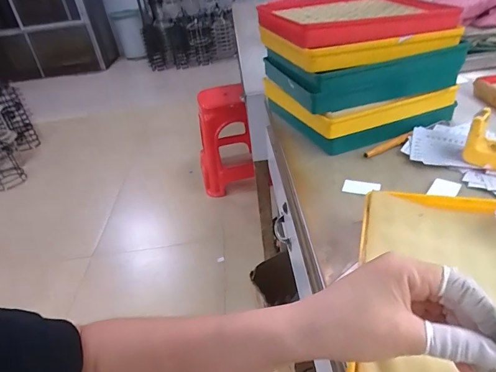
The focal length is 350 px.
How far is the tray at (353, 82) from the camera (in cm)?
66.0
